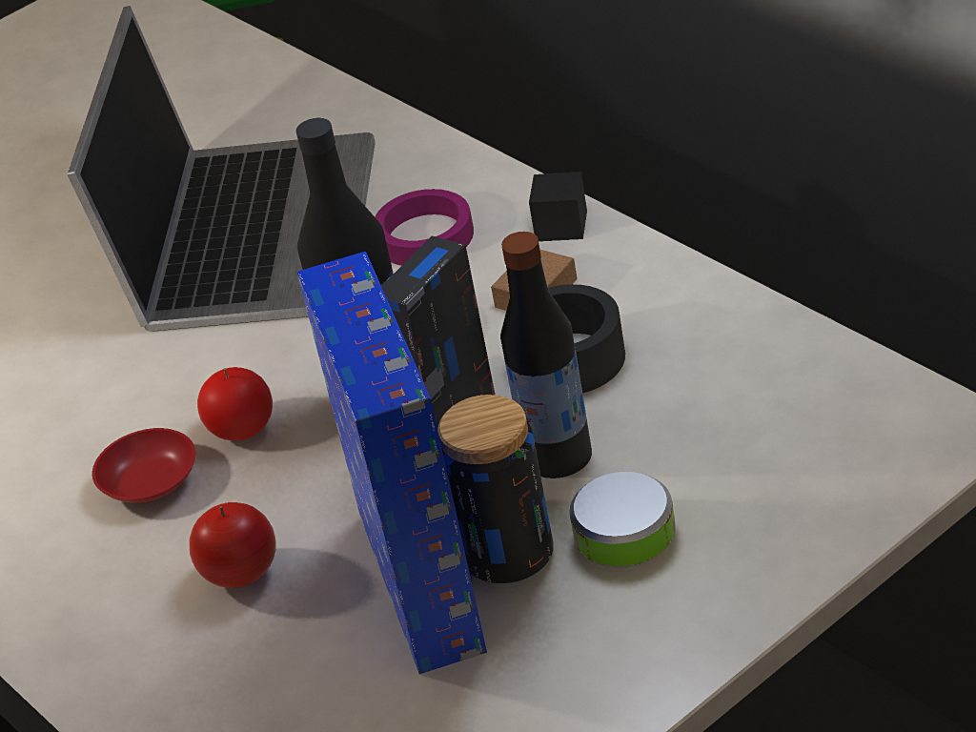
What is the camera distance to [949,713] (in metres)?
2.645

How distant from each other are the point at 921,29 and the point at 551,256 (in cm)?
40.2

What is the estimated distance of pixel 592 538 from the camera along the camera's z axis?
1.820m

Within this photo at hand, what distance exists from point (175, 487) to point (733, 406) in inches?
19.49

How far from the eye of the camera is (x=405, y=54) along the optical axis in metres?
2.816

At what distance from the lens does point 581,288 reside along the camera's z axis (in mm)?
2053

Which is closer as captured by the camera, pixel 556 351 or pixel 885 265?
pixel 556 351

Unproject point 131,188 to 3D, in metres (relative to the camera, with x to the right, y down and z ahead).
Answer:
(-0.350, -0.174, 2.201)

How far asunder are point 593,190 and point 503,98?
0.162 m

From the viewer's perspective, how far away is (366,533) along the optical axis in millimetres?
1911

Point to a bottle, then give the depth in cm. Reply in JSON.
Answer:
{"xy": [542, 362], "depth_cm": 185.0}

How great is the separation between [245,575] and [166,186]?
58.7cm

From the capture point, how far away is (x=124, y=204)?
7.134ft

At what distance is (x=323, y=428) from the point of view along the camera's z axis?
6.662 ft

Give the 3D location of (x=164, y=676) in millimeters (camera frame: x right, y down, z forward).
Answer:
(-262, 252, 1818)

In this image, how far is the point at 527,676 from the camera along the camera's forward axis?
175.7 centimetres

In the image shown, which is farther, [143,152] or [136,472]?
[143,152]

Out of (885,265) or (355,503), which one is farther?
(885,265)
